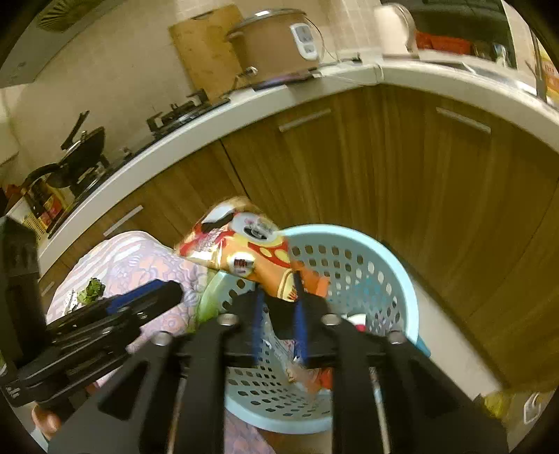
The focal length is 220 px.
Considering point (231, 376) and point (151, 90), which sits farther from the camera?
point (151, 90)

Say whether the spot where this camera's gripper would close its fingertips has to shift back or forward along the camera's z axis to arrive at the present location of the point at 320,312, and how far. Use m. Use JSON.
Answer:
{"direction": "back", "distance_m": 0.042}

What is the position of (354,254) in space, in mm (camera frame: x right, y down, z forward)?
(104, 37, 283)

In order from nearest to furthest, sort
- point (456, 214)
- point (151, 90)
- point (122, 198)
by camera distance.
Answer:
point (122, 198) → point (456, 214) → point (151, 90)

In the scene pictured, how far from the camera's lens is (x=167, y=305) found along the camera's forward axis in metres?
0.126

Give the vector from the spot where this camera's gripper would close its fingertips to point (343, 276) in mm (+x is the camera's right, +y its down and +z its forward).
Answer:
(104, 44, 205)

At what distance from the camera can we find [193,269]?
28.9cm

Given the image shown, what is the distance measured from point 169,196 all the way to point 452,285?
0.883 m

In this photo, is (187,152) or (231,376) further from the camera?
(187,152)

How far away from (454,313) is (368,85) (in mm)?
840

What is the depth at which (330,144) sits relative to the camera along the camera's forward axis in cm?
52.3

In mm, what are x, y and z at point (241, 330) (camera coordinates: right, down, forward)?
(-14, 40, 76)

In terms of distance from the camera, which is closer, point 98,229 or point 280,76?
point 98,229

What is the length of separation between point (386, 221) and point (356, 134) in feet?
1.400

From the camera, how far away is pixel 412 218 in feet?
2.077

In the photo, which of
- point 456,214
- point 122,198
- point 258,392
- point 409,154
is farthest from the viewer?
point 409,154

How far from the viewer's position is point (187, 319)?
0.224 m

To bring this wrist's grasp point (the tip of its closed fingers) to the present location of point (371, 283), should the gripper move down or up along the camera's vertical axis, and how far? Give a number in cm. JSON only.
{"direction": "down", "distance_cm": 4.4}

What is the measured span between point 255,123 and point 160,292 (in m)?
0.402

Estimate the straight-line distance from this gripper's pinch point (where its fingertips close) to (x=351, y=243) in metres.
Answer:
0.176

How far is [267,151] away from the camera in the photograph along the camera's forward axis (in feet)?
1.559

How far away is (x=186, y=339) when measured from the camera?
0.226 ft

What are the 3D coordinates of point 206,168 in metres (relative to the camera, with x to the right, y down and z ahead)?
(-0.160, -0.128, 0.444)

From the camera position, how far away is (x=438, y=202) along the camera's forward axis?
18.79 inches

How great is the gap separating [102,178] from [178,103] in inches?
21.15

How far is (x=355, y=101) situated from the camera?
0.466 m

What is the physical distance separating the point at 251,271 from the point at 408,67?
0.535 meters
